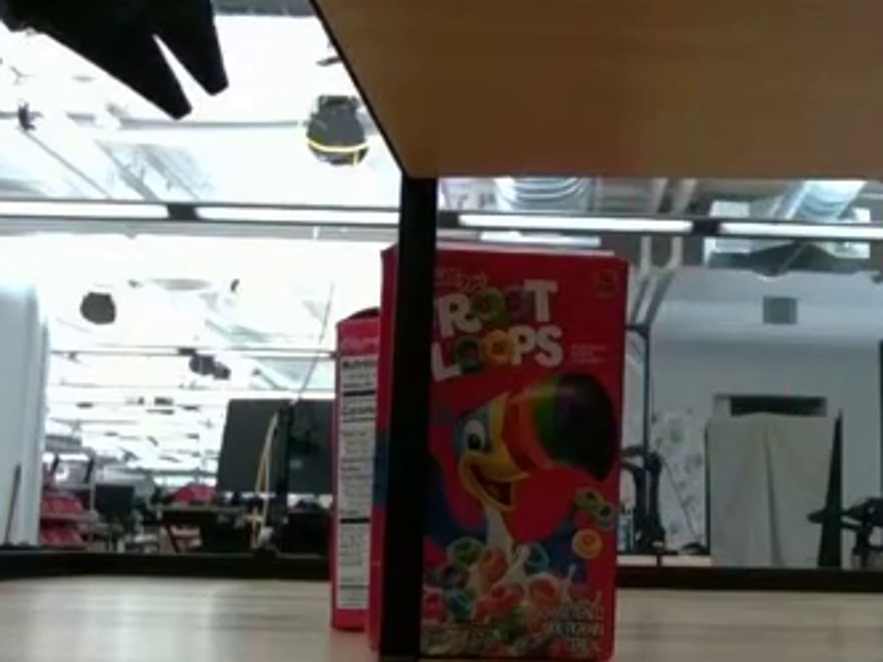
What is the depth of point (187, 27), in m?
0.408
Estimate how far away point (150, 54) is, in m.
0.457
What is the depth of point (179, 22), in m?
0.404
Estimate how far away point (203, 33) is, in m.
0.414
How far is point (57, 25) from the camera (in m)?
0.436
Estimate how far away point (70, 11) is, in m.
0.437
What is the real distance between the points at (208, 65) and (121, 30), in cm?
7.3
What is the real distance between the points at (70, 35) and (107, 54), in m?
0.018
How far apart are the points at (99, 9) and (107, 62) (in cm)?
2.5
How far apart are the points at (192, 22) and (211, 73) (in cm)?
2.2
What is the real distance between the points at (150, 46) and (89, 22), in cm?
2.9
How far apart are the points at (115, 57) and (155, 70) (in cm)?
1.9
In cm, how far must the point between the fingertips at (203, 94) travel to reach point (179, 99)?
2.6
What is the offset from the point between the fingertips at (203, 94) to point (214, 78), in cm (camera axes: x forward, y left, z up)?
-2.6, -1.6, -0.3
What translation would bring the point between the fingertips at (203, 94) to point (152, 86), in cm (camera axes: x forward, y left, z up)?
0.8, 3.0, 0.8
